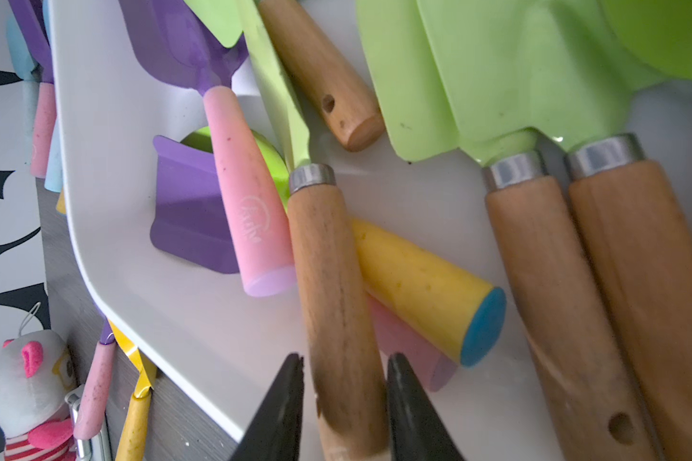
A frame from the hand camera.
Operator: The pink handle at pixel [257, 220] — real length? Use meters. Digits only.
Robot: 0.097
Operator: Depth of the pink handle at pixel [257, 220] from the viewer? Use meters. Digits only.
Robot: 0.128
Operator: What's the depth of the wooden handle at pixel [321, 71] in this frame? Use meters. Digits only.
Robot: 0.128
Operator: I'd like to know the width of the pink handle at pixel [257, 220]. Use meters. Digits only.
Robot: 0.022
Operator: What's the spatial distance between the wooden handle at pixel [321, 71] and the pink handle at pixel [257, 220]? Use meters. Digits only.
Robot: 0.061
